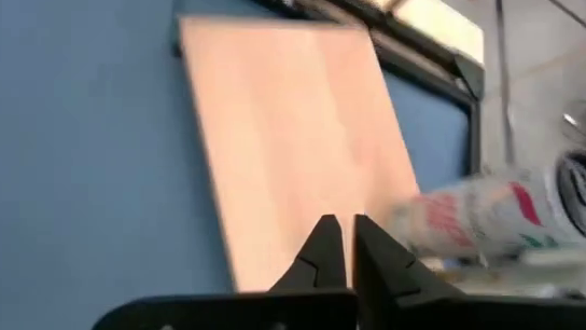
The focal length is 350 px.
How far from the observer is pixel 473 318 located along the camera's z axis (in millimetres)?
36

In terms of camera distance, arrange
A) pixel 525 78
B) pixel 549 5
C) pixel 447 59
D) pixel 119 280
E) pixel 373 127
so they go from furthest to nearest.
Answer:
pixel 549 5 > pixel 525 78 > pixel 447 59 > pixel 373 127 > pixel 119 280

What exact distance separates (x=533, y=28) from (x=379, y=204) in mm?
2748

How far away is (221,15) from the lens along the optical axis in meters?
0.347

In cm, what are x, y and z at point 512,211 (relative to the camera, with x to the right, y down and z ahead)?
(13.4, 2.9, 20.3)

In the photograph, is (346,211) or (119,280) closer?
(119,280)

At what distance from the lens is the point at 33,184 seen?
248 millimetres

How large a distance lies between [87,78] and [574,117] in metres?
2.856

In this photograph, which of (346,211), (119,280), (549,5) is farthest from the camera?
(549,5)

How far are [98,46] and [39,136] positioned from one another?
85mm

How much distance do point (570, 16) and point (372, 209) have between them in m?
3.393

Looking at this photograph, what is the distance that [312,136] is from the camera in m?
0.300

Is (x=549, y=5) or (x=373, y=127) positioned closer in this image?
(x=373, y=127)

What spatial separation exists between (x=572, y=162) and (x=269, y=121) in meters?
0.209

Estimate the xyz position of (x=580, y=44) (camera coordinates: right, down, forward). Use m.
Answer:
(2.232, -0.936, 2.557)

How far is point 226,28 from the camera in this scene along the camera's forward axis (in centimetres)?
29.5

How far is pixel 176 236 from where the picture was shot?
27.4 cm

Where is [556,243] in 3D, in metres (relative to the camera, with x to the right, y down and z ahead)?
(0.151, 0.045, 0.188)

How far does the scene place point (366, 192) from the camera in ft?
1.005

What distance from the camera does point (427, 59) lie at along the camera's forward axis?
43.8 centimetres

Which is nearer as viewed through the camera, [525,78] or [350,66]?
[350,66]

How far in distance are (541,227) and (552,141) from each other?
233.0 cm

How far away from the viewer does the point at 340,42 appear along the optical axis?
13.53 inches
